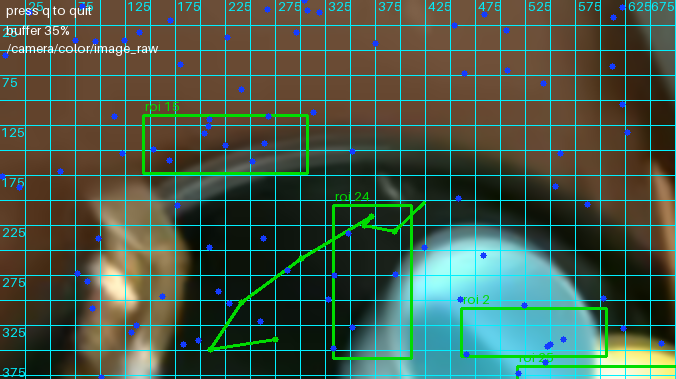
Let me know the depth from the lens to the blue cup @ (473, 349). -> Roughly 34.0 cm
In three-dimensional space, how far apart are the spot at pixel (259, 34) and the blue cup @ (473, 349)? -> Roughly 18.8 cm
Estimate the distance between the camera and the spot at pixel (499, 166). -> Roughly 40.4 cm
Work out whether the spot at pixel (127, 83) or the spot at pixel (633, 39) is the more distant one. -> The spot at pixel (633, 39)
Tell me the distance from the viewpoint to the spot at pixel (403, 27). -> Roughly 45.2 cm
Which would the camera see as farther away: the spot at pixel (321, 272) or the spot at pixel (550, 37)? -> The spot at pixel (550, 37)
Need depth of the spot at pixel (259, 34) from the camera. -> Roughly 42.0 cm
